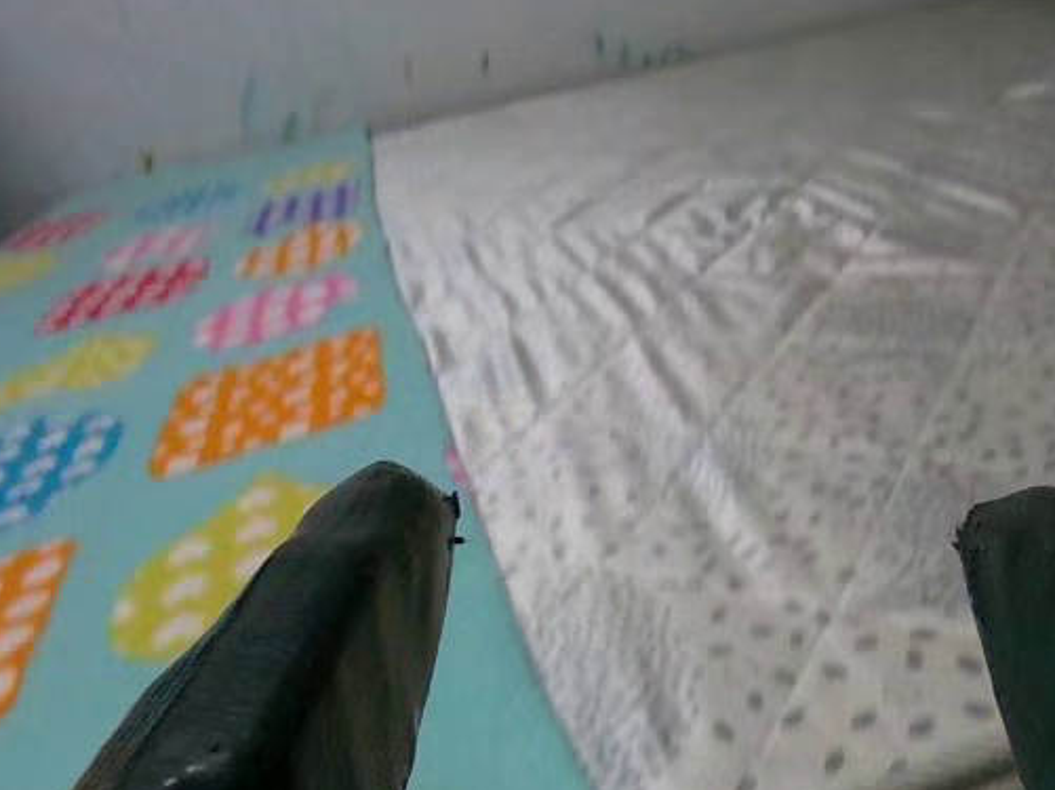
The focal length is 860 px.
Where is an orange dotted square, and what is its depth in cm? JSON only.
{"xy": [310, 388], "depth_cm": 54.6}
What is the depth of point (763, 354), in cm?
48.5
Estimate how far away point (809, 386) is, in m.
0.446
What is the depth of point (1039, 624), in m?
0.086
